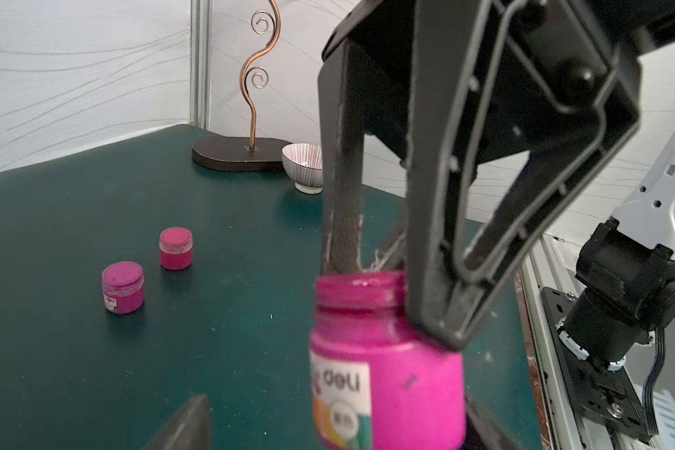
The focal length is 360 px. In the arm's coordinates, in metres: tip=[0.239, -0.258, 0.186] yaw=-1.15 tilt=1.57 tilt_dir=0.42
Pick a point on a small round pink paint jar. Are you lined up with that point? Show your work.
Small round pink paint jar: at (122, 278)
Where the gripper would land if lowered vertically: (334, 417)
Gap right in the image ≈ -0.168 m
Gap up in the image ≈ 0.202 m
Image right, in the arm's axes = (cos(yaw), sin(yaw)) = (cos(-1.15), sin(-1.15)) = (0.408, -0.913)
Image up, in the arm's axes = (-sin(yaw), cos(yaw)) = (0.913, 0.408)
Move = gap right × image right + gap up × image up = -0.168 × (0.408, -0.913) + 0.202 × (0.913, 0.408) = (0.116, 0.236) m
Goal = tip + move = (0.239, -0.258) + (0.116, 0.236) = (0.355, -0.022) m
Length of the move = √(0.116² + 0.236²) = 0.263 m
Lined up (within 0.02 m)? 0.263 ≥ 0.02, so no
